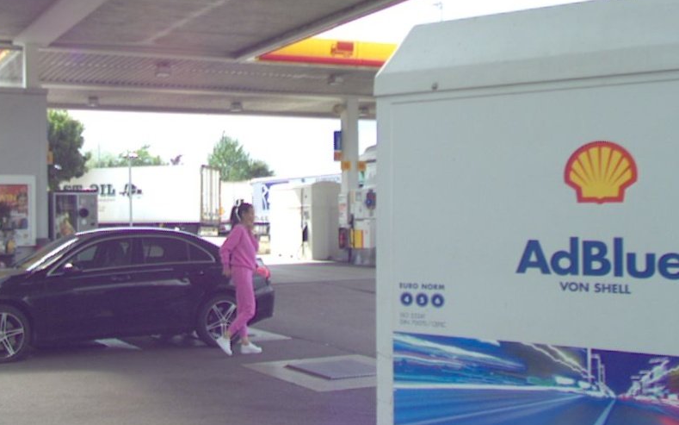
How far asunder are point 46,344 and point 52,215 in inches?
309

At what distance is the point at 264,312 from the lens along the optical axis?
10.7m

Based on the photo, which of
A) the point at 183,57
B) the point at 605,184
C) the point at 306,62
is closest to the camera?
the point at 605,184

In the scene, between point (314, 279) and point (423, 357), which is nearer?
point (423, 357)

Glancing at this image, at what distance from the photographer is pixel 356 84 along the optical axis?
24.6 metres

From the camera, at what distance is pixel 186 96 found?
25389 millimetres

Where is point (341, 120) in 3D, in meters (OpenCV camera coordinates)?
(0.00, -3.30, 32.36)

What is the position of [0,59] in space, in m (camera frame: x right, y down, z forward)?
(-7.27, -3.25, 17.59)

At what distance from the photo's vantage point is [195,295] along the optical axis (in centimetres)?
1052

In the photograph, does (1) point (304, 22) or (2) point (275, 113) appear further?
(2) point (275, 113)

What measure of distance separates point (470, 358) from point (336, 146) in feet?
56.7

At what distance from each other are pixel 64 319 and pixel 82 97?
16.4 m

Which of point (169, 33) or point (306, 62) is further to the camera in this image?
point (306, 62)

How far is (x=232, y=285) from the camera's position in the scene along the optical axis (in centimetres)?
976

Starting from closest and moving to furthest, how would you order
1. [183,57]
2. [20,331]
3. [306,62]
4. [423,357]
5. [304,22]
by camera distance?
[20,331]
[423,357]
[304,22]
[183,57]
[306,62]

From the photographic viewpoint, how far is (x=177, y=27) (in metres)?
16.0

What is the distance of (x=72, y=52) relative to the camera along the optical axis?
17265mm

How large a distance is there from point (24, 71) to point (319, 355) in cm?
1321

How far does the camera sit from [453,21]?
12.2ft

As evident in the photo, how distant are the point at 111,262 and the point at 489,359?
15.6ft

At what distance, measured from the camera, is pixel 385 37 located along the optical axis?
21587 millimetres

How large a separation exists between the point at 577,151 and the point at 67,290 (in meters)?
7.15

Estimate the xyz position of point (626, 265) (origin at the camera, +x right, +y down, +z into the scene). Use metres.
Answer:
(1.01, 0.19, 3.39)
